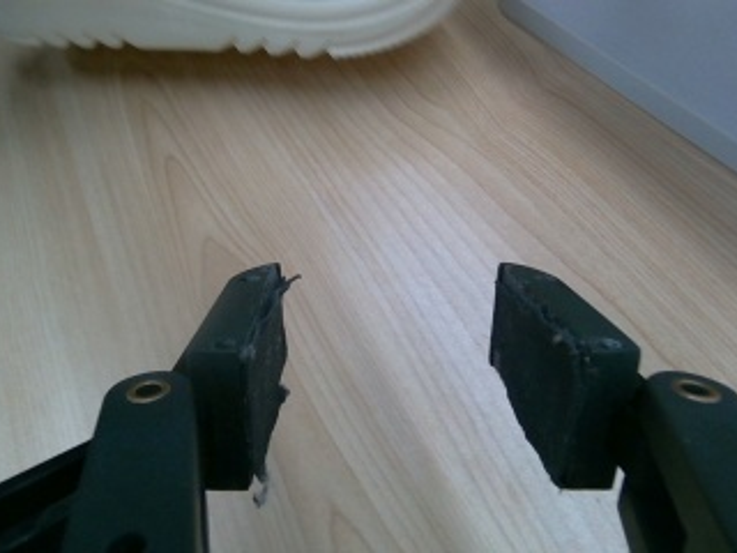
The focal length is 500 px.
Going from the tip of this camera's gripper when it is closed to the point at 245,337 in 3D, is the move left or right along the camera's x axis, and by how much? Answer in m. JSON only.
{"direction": "left", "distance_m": 0.023}

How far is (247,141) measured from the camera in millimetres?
251

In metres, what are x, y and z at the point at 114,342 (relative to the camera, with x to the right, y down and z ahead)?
(-0.107, 0.028, 0.205)

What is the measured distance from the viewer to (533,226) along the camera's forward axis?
210 mm

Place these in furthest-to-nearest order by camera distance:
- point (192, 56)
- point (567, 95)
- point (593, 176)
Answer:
point (192, 56)
point (567, 95)
point (593, 176)

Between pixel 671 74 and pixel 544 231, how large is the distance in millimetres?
100

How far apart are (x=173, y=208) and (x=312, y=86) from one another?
9.8 cm

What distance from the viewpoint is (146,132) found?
0.261 metres

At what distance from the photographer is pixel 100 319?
0.211 metres

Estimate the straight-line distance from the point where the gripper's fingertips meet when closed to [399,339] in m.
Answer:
0.082

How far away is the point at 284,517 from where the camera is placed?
16.7cm

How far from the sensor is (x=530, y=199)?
21.7 cm

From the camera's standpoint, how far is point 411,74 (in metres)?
0.260

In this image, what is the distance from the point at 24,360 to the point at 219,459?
181mm

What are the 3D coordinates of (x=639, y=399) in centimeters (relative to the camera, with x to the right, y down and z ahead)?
(3.9, 1.8, 7.3)

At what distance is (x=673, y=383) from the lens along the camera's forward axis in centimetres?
7.2

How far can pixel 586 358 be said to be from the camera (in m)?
0.073

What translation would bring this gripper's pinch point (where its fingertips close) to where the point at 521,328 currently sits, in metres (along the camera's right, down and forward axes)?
(0.023, 0.001, -0.021)

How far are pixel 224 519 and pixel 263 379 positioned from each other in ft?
0.380

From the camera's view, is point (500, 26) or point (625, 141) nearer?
point (625, 141)

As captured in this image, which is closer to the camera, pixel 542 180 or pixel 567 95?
pixel 542 180

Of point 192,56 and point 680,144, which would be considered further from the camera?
point 192,56

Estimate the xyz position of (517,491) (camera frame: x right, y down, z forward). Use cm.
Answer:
(4.8, 7.0, 16.4)

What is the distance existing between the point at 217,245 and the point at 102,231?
0.061m

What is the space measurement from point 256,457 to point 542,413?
0.047m

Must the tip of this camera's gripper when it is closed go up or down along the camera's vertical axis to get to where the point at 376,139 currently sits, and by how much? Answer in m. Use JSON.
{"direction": "up", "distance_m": 0.075}

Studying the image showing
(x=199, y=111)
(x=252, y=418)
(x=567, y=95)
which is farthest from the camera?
(x=199, y=111)
